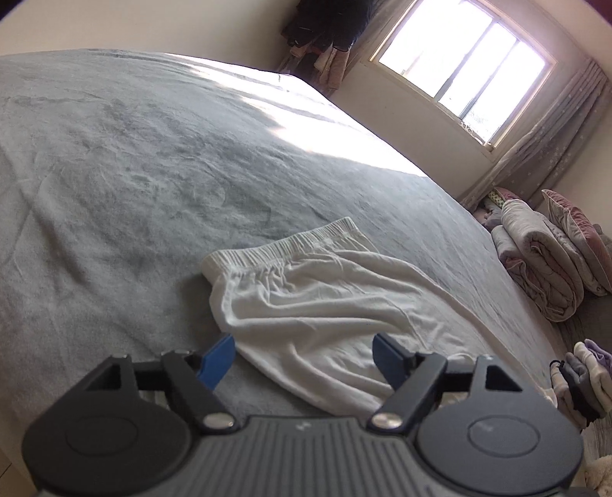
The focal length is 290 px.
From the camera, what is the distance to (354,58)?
7.189 ft

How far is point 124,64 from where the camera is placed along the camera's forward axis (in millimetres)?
464

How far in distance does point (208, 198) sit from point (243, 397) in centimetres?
20.0

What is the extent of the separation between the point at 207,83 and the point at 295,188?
466 mm

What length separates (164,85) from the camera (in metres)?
0.481

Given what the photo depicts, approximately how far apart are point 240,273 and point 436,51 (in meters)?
2.910

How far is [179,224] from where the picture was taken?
23.3cm

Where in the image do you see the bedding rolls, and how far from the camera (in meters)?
[544, 267], 0.930 meters

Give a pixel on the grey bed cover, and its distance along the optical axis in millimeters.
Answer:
[133,160], 259 millimeters

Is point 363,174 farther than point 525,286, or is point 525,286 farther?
point 525,286

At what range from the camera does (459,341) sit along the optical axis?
1.156ft

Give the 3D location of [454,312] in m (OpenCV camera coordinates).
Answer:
(0.239, 0.099, 0.409)

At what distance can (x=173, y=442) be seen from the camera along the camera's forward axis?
4.5cm

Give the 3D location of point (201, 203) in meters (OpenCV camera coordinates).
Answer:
(-0.102, -0.046, 0.270)

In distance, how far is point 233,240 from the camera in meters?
0.257

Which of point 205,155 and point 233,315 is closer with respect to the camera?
point 233,315

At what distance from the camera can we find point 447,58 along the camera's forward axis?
201.5 centimetres

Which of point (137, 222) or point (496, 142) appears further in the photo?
point (496, 142)

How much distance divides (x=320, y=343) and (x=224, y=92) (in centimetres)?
65.7
